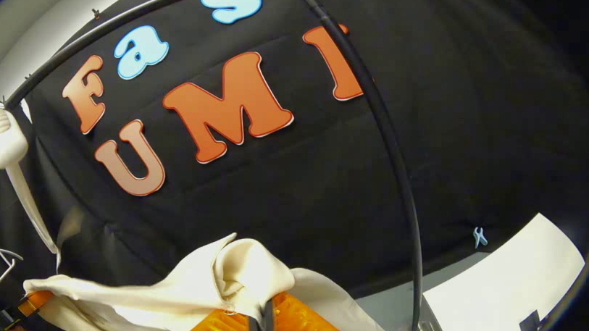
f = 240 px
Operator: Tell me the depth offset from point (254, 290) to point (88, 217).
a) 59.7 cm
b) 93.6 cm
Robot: a) 59.7 cm
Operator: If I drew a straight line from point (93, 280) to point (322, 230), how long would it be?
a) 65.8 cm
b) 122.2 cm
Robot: b) 122.2 cm
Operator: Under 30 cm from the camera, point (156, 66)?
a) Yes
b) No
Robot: b) No
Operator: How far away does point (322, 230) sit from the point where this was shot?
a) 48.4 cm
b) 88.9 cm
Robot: b) 88.9 cm
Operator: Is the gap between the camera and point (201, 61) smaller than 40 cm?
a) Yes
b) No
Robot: b) No
